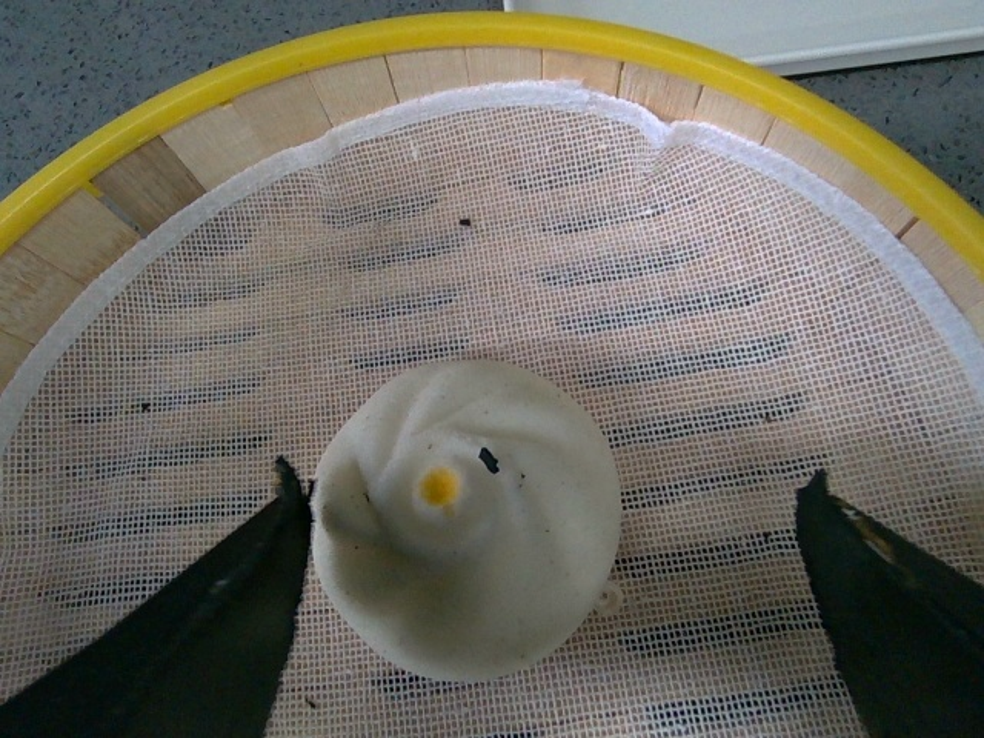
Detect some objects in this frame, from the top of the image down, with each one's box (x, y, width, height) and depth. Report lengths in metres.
1. round bamboo steamer: [0, 12, 984, 375]; 0.128 m
2. white mesh steamer cloth: [0, 83, 984, 653]; 0.137 m

